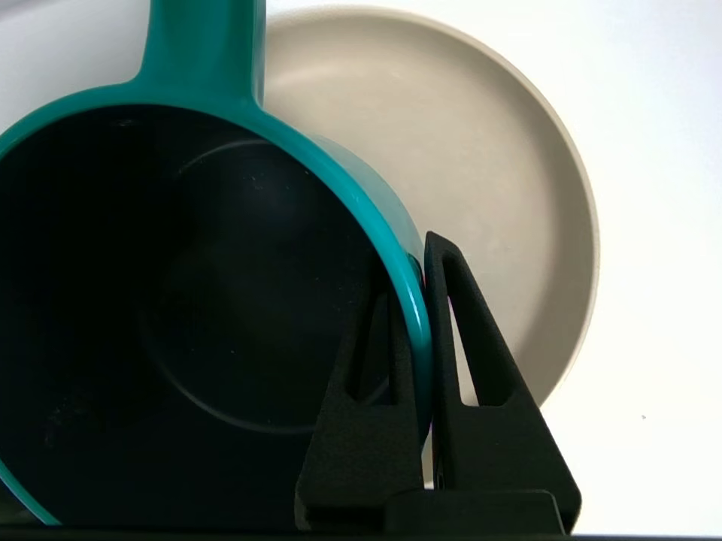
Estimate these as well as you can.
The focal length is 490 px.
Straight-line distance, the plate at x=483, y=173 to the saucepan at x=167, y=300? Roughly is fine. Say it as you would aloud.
Seventeen centimetres

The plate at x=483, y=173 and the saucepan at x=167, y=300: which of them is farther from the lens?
The plate

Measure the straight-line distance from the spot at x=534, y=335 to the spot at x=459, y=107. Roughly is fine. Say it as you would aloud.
Twelve centimetres

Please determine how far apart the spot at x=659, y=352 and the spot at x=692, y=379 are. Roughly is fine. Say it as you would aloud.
Two centimetres

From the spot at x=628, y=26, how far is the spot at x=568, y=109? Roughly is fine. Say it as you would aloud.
Five centimetres

